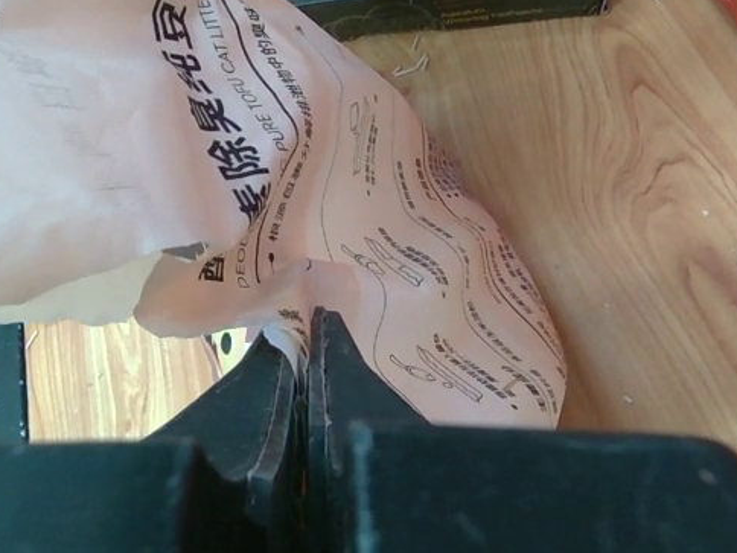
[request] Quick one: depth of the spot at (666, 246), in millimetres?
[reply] The depth is 276 mm.
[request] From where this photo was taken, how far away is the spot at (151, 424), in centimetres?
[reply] The spot at (151, 424) sits about 34.4 cm away.
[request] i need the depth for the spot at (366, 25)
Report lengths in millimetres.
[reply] Its depth is about 347 mm.
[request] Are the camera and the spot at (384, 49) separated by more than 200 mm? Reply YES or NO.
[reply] YES
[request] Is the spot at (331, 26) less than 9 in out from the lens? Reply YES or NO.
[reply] NO
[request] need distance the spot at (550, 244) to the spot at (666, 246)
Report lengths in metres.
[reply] Just about 0.045 m.
